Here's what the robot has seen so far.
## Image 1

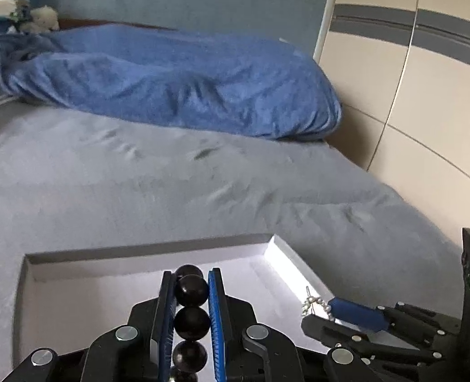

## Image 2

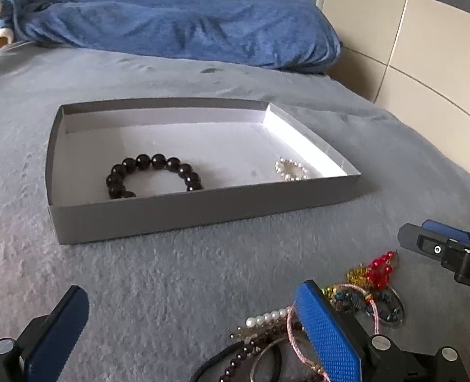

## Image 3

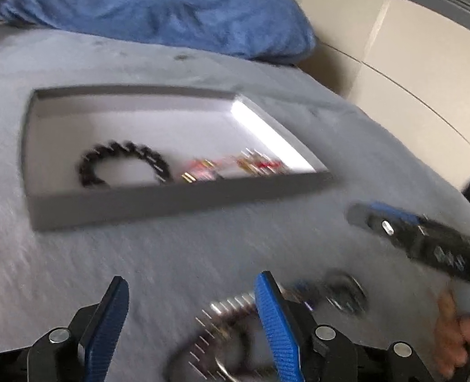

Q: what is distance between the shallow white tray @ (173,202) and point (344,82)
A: 167.0 cm
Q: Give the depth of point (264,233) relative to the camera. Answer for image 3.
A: 23.4 cm
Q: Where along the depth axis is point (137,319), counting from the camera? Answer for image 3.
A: 13.7 cm
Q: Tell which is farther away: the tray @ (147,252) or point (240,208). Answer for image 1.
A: point (240,208)
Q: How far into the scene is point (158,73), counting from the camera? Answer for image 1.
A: 84.4 cm
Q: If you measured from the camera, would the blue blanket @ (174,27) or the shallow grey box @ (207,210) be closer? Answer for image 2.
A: the shallow grey box
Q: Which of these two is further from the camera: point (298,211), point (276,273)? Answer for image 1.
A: point (298,211)
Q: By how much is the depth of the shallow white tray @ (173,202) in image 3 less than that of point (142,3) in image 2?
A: 69.0 cm
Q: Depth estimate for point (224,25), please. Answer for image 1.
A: 152.8 cm
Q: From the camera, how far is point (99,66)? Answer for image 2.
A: 55.0 cm
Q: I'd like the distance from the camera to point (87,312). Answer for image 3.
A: 7.8 cm
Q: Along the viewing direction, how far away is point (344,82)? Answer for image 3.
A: 153.9 cm
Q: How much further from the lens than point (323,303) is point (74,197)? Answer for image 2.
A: 10.5 cm
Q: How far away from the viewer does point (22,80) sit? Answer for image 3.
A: 31.9 cm
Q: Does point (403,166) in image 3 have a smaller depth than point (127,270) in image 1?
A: no
